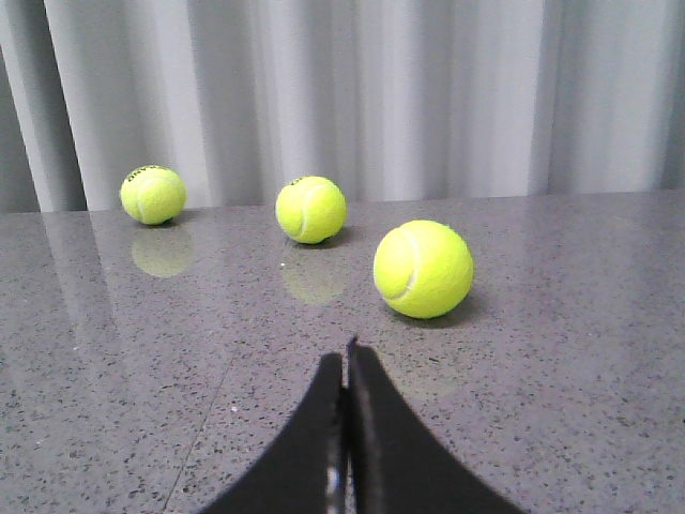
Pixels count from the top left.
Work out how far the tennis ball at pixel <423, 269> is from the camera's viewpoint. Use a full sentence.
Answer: The tennis ball at pixel <423, 269> lies at roughly 328 millimetres from the camera.
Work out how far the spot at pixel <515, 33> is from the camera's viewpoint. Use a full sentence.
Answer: The spot at pixel <515, 33> lies at roughly 595 millimetres from the camera.
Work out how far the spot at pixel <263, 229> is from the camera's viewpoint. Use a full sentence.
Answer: The spot at pixel <263, 229> lies at roughly 568 millimetres from the camera.
